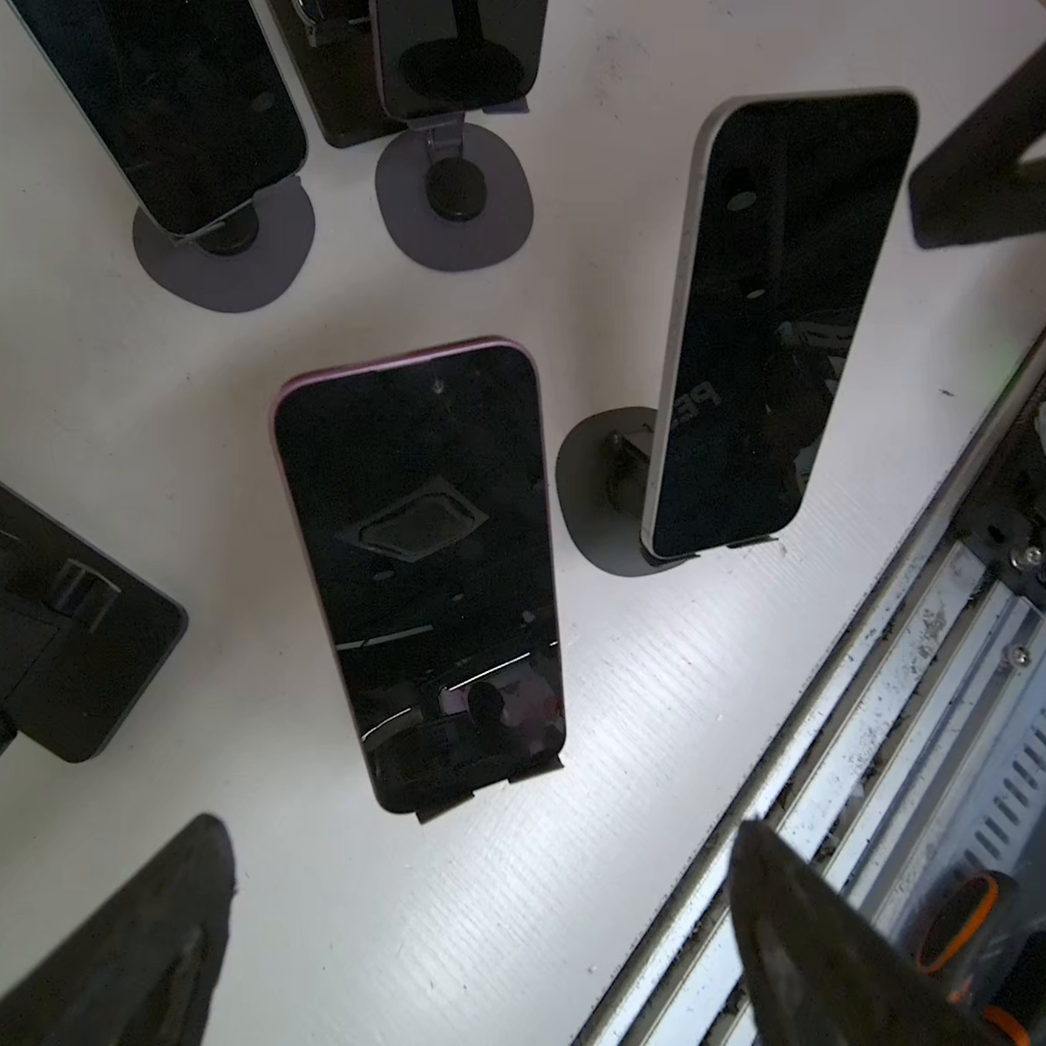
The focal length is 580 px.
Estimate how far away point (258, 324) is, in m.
0.287
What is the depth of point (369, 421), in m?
0.148
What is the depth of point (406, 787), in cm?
20.1
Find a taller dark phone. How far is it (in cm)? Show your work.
Location: (458, 52)
Endpoints: (376, 60), (539, 60)
Apparent size = 539 − 376 = 163 px
Actual size ≈ 7.0 cm
Distance = focal length × actual size ÷ apparent size = 580 × 7.0 ÷ 163 = 24.9 cm
